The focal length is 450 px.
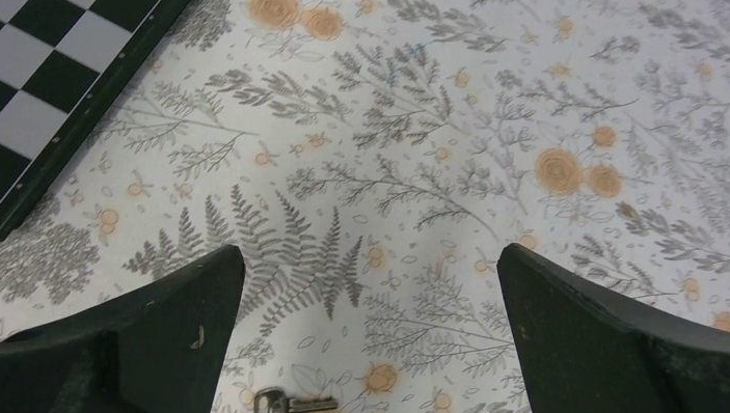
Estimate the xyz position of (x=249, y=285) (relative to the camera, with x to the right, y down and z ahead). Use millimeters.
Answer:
(-77, 53, 304)

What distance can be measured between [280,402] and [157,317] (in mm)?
220

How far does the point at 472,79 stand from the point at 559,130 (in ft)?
0.270

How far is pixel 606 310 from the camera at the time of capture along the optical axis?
88 millimetres

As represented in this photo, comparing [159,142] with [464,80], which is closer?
[159,142]

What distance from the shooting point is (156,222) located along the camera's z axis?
0.305 m

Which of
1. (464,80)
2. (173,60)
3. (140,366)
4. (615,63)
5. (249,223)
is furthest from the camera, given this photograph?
(615,63)

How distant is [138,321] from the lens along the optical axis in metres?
0.086

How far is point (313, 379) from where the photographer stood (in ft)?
0.970

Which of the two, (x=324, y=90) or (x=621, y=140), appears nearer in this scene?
(x=324, y=90)

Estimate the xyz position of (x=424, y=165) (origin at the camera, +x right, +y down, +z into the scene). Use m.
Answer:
(0.045, -0.031, 0.340)

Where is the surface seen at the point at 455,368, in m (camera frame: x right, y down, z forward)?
(0.062, 0.112, 0.309)

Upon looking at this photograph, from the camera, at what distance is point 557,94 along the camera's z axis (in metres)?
0.371

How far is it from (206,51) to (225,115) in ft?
0.180

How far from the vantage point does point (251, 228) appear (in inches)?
12.31

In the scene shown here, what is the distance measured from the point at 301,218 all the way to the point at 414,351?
0.121 meters

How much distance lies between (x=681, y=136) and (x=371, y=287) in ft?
0.986

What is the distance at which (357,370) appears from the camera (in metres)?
0.300

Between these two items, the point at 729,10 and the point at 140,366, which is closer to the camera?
the point at 140,366

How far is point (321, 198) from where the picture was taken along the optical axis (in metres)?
0.324

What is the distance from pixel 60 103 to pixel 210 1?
13.3cm

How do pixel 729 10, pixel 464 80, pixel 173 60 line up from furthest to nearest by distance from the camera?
pixel 729 10
pixel 464 80
pixel 173 60

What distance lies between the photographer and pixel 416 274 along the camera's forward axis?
1.052ft
